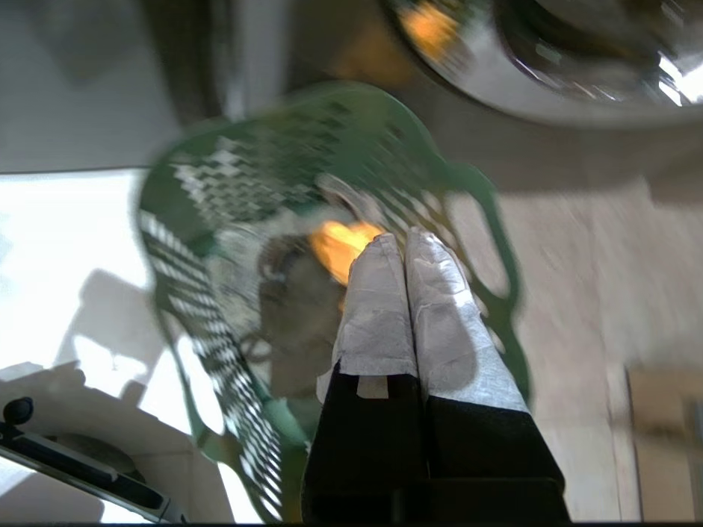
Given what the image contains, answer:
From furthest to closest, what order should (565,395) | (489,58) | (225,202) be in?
(565,395) → (225,202) → (489,58)

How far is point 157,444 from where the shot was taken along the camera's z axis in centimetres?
66.5

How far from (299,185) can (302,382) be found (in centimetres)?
27.5

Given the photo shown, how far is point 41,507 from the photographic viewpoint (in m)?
0.411

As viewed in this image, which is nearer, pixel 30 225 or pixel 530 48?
pixel 530 48

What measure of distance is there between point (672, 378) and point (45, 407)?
92.5 cm

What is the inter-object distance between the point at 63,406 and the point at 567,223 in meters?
0.852

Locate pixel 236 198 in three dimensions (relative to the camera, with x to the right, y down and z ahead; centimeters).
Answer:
(-14.0, -7.9, 59.0)

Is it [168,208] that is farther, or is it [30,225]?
[30,225]

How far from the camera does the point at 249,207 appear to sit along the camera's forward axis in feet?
2.077

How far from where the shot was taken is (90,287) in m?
0.668

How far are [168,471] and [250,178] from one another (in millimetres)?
423

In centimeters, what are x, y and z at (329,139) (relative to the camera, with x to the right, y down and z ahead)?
(-2.3, -13.3, 52.0)

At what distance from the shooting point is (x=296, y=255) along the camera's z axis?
694 millimetres

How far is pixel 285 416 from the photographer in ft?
2.201

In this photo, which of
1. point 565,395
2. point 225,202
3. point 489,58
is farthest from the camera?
point 565,395

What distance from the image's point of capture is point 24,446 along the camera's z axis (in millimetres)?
447

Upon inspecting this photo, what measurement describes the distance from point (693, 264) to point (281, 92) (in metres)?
0.872

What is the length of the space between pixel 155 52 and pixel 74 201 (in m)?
0.333

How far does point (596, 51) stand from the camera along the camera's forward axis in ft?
1.287

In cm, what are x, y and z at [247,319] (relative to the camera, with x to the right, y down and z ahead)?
(-14.5, 7.8, 67.5)

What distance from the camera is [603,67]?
0.409 meters

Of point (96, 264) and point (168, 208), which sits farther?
point (96, 264)
